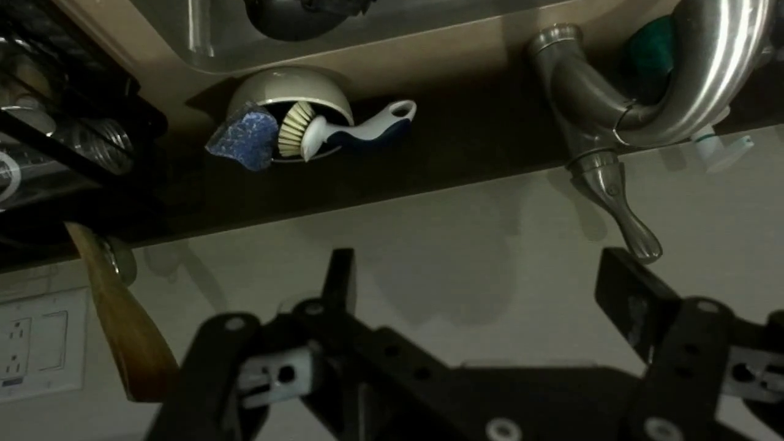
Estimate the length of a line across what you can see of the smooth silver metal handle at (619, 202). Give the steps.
True span ≈ 10.8 cm
Edge pixels: (585, 157), (660, 256)
Span in the image = √((660 − 585)² + (256 − 157)²) = 124 px
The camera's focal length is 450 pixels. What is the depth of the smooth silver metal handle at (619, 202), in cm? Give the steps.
Depth = focal length × true span ÷ span in the image = 450 × 10.8 ÷ 124 = 39.2 cm
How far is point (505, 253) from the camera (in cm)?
51.9
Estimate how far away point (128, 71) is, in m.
0.441
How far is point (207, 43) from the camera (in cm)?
45.6
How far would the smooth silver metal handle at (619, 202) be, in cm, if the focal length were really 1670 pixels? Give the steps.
Depth = focal length × true span ÷ span in the image = 1670 × 10.8 ÷ 124 = 145.5 cm
